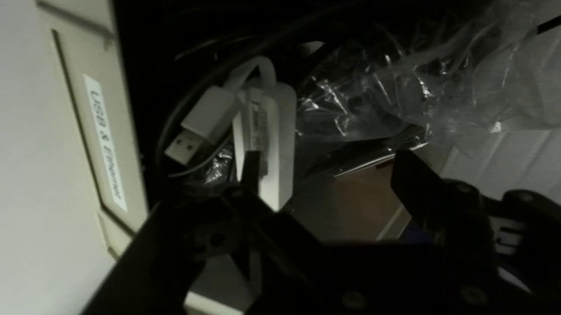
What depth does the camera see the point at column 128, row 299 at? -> 0.074 m
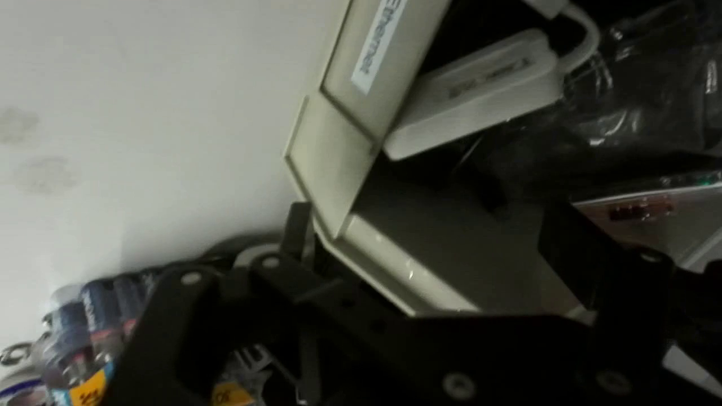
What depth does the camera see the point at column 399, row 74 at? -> 0.158 m
